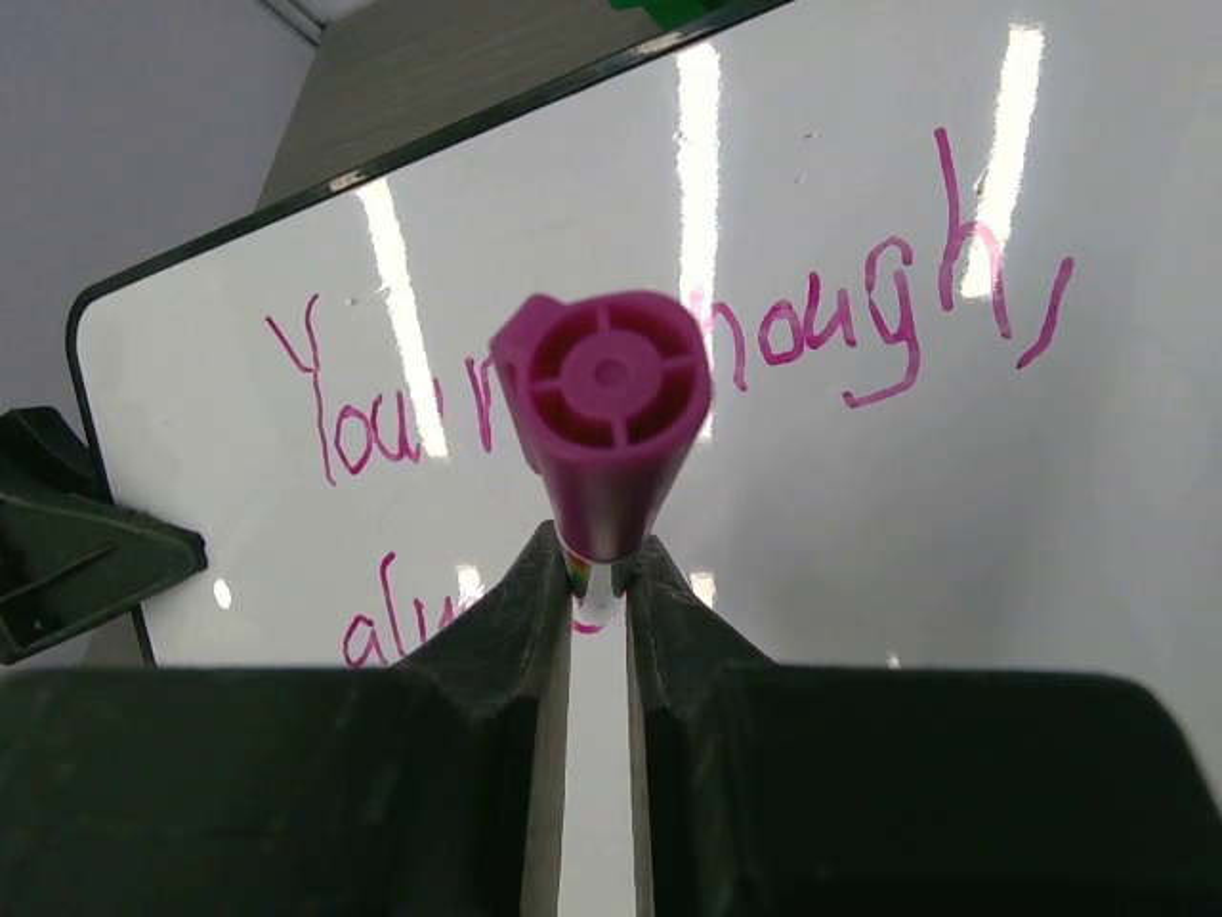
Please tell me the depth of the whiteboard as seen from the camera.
Approximately 17 centimeters.
